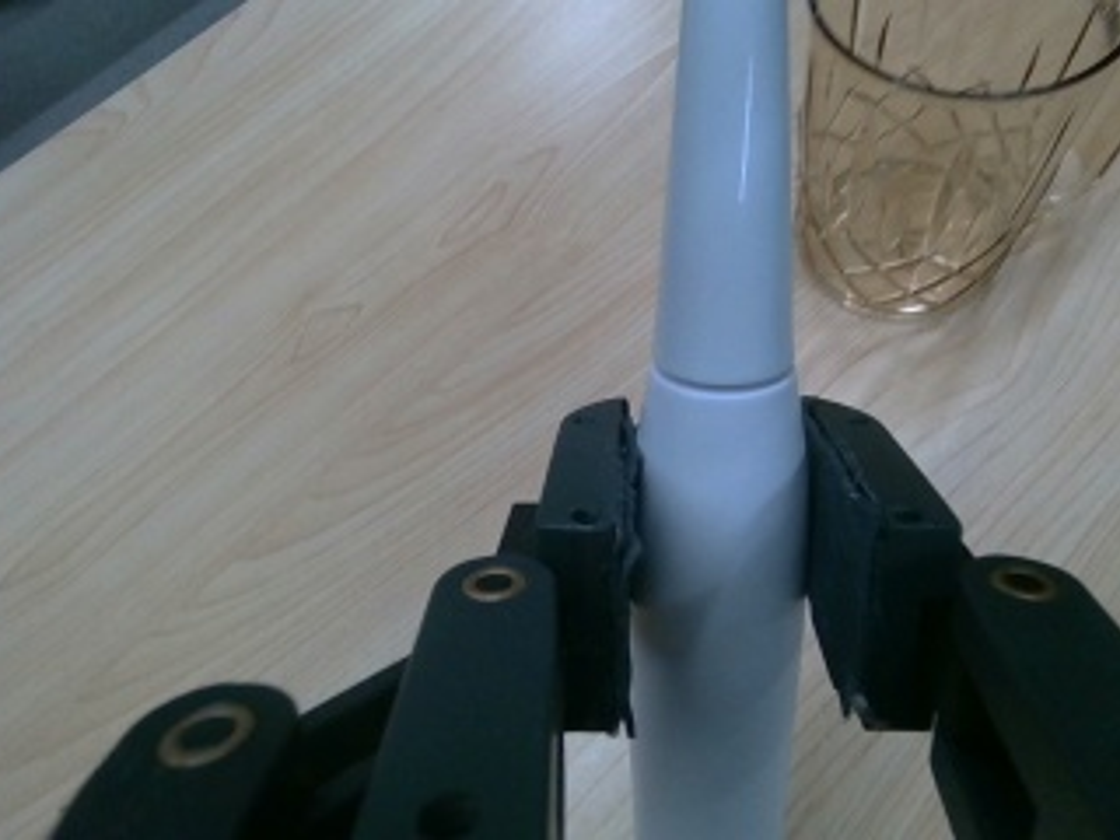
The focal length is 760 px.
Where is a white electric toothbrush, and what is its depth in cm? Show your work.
Location: (715, 628)
Opposite edges: (642, 418), (800, 421)
Apparent size = √((800 - 642)² + (421 - 418)²) = 158 px
Real size ≈ 1.9 cm
Distance = focal length · real size / apparent size = 760 · 1.9 / 158 = 9.1 cm
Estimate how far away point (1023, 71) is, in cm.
22.4
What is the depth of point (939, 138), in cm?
17.4
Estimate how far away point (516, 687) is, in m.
0.06
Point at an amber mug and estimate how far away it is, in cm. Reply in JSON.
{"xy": [978, 96], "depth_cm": 16.2}
